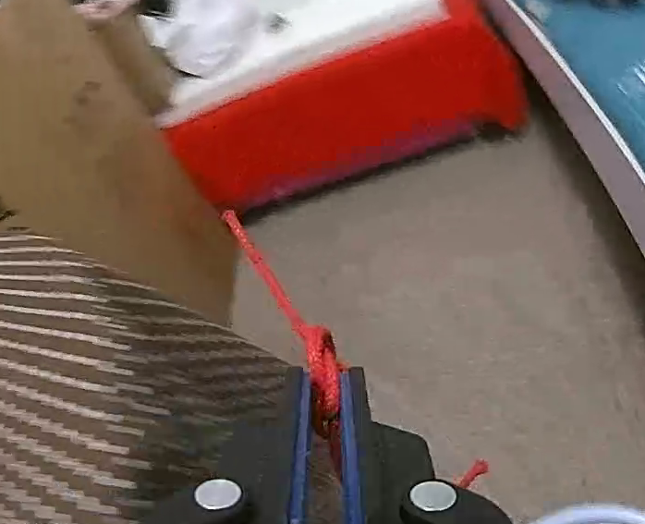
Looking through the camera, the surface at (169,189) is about 119.3 cm away.
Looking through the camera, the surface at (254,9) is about 137.9 cm away.
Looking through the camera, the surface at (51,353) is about 26.6 cm away.
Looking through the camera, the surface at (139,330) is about 28.1 cm away.
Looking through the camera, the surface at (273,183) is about 136.8 cm away.
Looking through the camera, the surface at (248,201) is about 139.9 cm away.
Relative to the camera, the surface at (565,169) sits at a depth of 117.5 cm.
